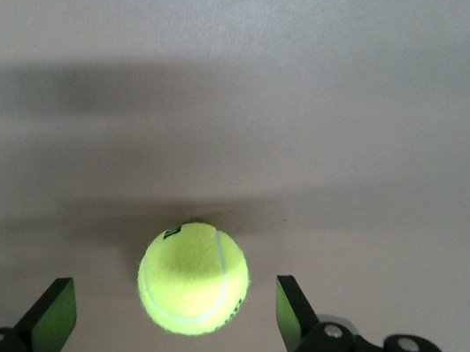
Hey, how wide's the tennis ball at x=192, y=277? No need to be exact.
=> Approx. 61 mm.
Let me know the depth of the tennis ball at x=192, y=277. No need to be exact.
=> Approx. 185 mm.
